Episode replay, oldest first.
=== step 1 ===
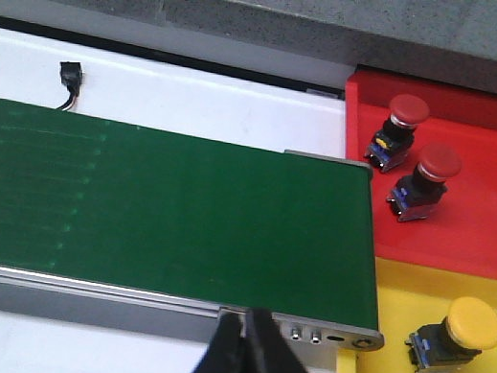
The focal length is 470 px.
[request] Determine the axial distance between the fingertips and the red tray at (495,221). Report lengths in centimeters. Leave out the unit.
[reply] 35.1
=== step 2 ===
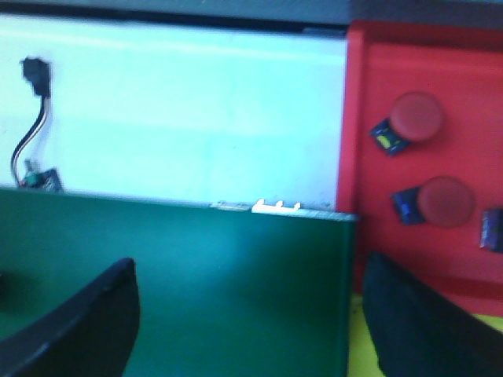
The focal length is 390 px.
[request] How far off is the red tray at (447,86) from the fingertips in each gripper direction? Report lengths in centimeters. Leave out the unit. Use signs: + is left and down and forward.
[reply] (-17.5, -2.5, +26.5)
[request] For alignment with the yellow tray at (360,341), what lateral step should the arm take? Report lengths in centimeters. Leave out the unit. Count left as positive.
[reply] -9.3
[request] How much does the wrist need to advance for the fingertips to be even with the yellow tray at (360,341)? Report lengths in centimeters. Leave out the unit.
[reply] 17.3
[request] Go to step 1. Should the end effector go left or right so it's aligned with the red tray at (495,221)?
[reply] right
